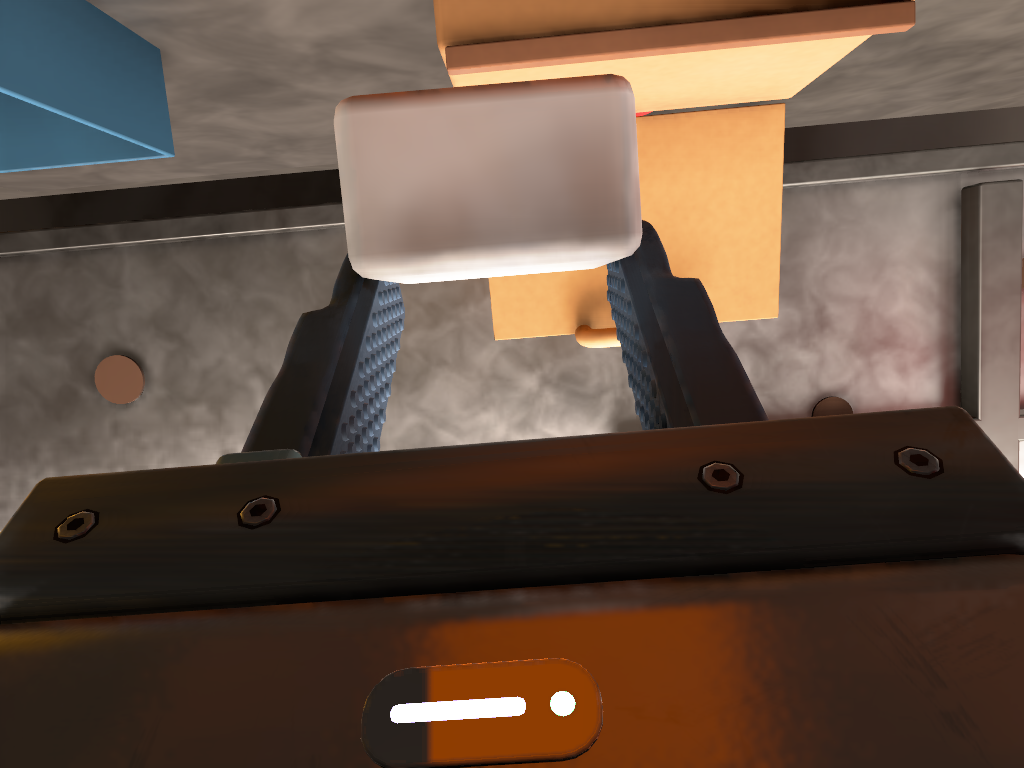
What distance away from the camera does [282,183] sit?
1.416 m

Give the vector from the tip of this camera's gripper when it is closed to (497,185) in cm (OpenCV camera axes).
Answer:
(0.0, -0.4, -5.3)

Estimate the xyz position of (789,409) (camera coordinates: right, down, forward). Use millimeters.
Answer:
(420, 39, 1014)

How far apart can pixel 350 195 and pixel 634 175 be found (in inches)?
1.83

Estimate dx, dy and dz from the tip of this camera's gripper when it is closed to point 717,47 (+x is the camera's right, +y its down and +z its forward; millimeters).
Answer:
(71, -84, 62)

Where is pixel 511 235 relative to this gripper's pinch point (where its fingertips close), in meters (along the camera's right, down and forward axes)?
(0.002, 0.003, -0.052)

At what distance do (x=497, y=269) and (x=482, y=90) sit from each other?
1.12 inches

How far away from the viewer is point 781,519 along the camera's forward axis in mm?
67

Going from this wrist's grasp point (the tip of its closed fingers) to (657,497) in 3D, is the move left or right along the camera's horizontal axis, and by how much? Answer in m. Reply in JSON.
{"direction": "right", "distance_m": 0.018}

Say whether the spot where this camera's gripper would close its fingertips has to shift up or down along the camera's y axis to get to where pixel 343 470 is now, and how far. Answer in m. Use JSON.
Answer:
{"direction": "down", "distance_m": 0.038}

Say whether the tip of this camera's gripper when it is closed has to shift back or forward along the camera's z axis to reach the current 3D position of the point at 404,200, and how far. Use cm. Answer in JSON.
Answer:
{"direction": "back", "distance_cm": 5.3}

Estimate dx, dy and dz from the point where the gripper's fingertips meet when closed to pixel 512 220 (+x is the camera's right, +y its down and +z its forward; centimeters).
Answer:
(0.2, 0.1, -5.2)

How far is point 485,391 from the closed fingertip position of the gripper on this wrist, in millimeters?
865

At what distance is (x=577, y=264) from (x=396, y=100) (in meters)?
0.041

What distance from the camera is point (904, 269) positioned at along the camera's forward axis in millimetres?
982

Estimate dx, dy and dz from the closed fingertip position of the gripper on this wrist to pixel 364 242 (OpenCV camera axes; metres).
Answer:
(-0.022, 0.005, -0.052)

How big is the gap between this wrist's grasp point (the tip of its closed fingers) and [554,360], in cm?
85.6

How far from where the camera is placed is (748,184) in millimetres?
341

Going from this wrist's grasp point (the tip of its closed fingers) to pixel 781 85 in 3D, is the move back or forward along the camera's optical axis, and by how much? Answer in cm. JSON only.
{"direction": "forward", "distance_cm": 14.1}

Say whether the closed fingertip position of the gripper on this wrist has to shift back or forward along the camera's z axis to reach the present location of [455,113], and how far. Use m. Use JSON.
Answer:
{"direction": "back", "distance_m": 0.054}
